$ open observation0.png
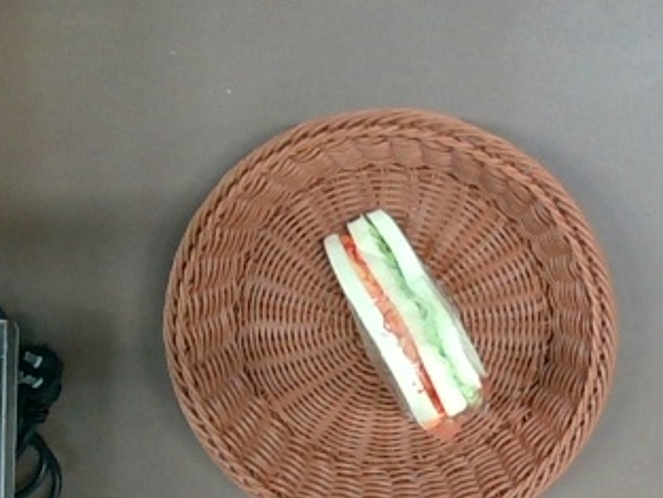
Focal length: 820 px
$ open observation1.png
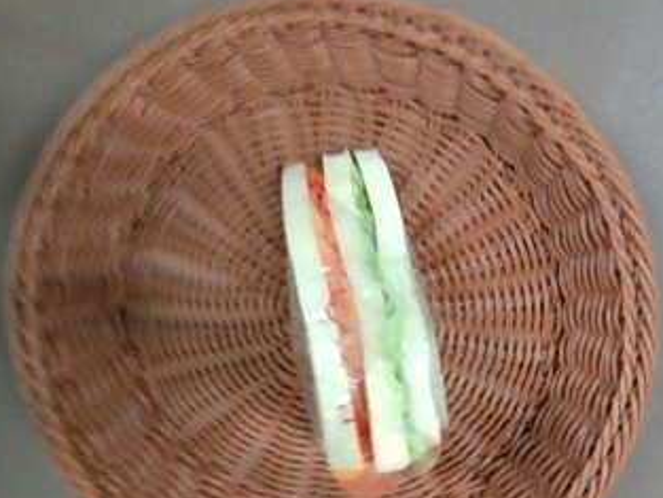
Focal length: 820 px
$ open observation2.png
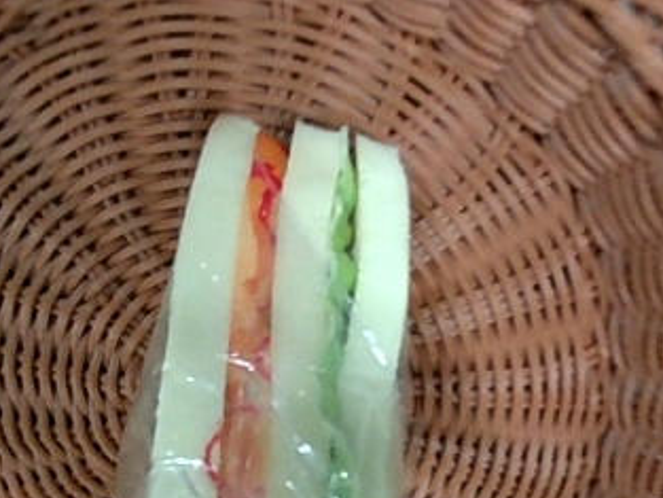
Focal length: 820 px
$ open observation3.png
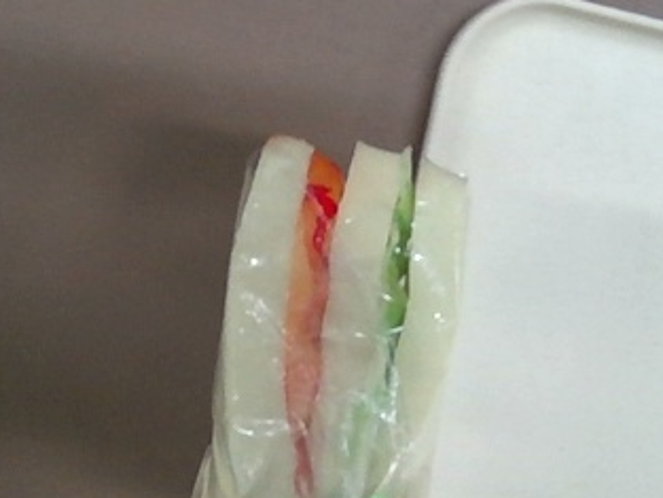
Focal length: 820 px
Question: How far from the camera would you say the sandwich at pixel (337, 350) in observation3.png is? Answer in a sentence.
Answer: The camera is 5.5 in from the sandwich at pixel (337, 350) in observation3.png.

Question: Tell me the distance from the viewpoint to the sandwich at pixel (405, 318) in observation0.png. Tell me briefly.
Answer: Maybe 19.1 in.

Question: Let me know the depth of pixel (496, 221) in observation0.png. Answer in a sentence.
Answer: The camera is 21.5 in from pixel (496, 221) in observation0.png.

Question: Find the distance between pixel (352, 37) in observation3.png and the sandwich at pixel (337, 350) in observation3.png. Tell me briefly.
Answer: Estimated: 7.1 in.

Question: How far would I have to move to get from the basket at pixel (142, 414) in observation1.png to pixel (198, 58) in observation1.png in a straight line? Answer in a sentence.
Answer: They're about 7.2 in apart.

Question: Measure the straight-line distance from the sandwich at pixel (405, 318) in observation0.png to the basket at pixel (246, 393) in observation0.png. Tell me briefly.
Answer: Somewhere around 6.1 in.

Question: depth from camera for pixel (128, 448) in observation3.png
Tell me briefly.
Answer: Approximately 13.3 in.

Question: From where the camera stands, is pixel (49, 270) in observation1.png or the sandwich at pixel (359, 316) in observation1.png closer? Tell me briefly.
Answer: Going with the sandwich at pixel (359, 316) in observation1.png.

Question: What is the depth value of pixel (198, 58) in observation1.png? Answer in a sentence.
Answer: It's about 14.3 in away.

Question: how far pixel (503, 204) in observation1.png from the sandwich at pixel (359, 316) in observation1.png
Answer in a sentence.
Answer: It comes to 4.2 in.

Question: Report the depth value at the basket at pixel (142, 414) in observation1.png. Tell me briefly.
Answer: Close to 16.8 in.

